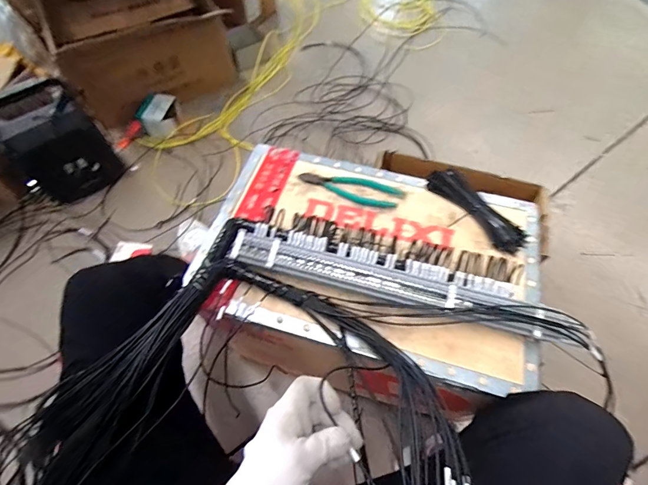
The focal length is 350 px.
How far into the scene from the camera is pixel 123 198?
1.071 meters

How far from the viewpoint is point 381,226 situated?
579mm

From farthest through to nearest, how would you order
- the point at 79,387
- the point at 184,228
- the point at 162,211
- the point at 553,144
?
1. the point at 553,144
2. the point at 162,211
3. the point at 184,228
4. the point at 79,387

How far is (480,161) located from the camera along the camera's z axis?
120.7 centimetres

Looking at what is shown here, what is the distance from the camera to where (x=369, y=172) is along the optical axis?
2.121 ft

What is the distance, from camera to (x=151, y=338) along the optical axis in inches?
17.20

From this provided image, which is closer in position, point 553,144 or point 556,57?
point 553,144

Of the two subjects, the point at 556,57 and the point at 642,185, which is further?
the point at 556,57

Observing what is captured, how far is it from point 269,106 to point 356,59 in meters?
0.484

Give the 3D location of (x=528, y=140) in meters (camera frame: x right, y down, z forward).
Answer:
(0.748, -0.373, 1.292)

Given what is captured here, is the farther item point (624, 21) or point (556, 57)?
point (624, 21)

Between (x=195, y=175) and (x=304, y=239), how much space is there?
755 mm

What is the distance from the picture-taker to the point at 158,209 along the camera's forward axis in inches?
43.30

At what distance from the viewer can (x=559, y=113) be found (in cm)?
140.0

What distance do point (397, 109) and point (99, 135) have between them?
1014mm

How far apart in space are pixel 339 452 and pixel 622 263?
3.575 ft

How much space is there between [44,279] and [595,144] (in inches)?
72.16

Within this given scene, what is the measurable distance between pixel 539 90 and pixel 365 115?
74.3 cm

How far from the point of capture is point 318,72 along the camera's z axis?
148.4cm

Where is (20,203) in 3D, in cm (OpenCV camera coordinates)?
(-91.1, -11.6, 106.1)

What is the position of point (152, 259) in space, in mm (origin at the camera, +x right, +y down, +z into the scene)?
(-289, 29, 597)

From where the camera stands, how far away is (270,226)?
526mm

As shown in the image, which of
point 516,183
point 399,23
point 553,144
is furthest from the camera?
point 399,23
